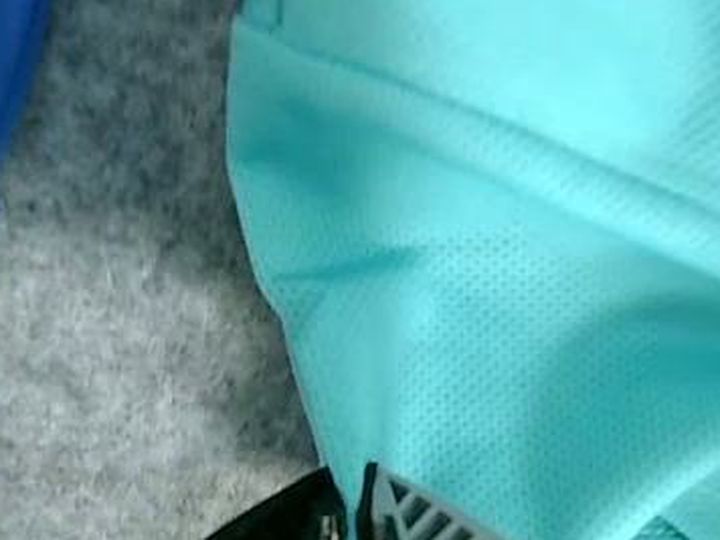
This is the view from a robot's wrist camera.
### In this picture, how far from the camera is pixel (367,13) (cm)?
Pixel (367,13) is at a depth of 11.6 cm.

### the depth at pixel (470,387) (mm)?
Seen from the camera, pixel (470,387) lies at a depth of 133 mm.

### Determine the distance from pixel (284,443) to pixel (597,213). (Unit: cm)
Going straight from pixel (284,443) to pixel (597,213) covers 6.1 cm.

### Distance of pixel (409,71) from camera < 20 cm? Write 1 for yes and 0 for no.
1

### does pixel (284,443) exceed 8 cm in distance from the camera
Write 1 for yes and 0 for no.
1

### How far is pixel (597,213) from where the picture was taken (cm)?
Relative to the camera, pixel (597,213) sits at a depth of 12.5 cm.

